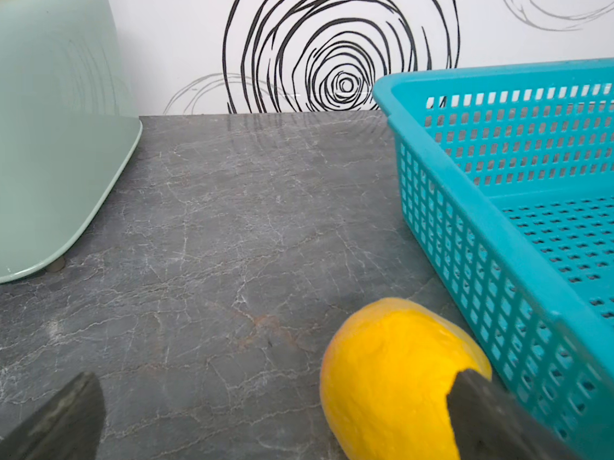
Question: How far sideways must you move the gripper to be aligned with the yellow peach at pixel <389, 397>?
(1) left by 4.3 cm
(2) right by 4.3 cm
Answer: 2

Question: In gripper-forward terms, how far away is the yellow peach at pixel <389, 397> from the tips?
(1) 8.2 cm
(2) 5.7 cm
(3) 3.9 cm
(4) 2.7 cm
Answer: 4

